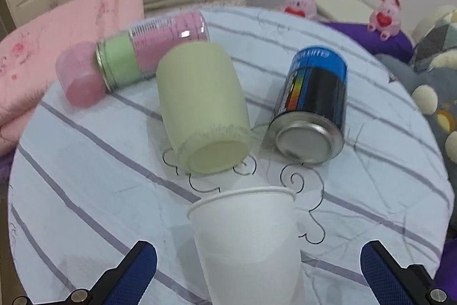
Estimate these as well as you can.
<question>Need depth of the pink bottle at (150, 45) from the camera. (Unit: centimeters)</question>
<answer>Roughly 22.6 centimeters.</answer>
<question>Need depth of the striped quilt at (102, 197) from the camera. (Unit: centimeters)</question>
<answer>Roughly 18.8 centimeters.</answer>
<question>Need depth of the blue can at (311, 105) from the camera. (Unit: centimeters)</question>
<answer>Roughly 18.1 centimeters.</answer>
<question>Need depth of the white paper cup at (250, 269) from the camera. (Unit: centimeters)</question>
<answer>Roughly 11.9 centimeters.</answer>
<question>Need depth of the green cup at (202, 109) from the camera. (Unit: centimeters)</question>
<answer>Roughly 17.2 centimeters.</answer>
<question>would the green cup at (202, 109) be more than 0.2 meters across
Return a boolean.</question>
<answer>False</answer>
